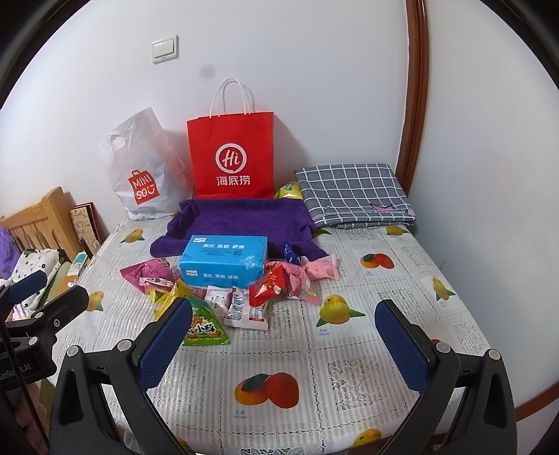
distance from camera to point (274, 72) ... 49.0 cm
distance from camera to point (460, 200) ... 45.6 cm
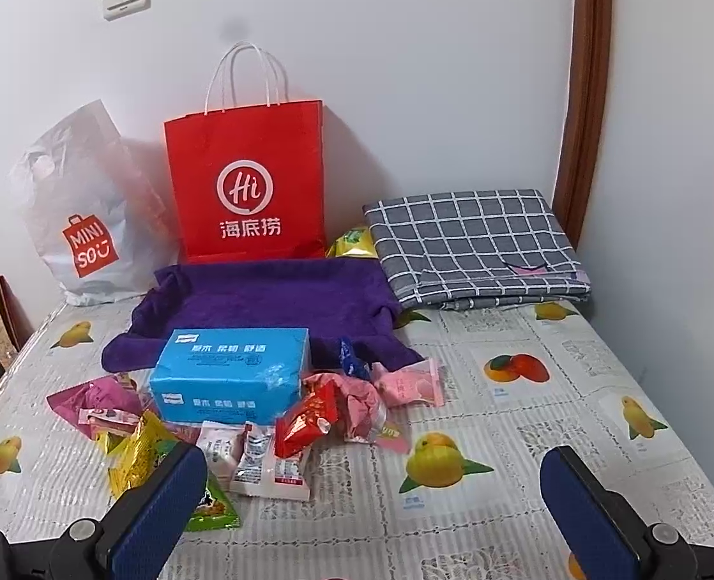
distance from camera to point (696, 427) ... 39.7 cm
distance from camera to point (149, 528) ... 6.7 cm
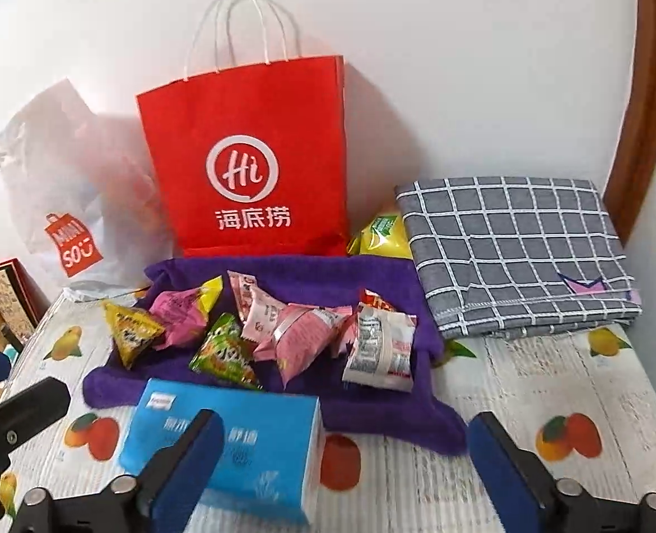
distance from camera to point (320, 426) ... 25.1 cm
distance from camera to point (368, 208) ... 51.9 cm
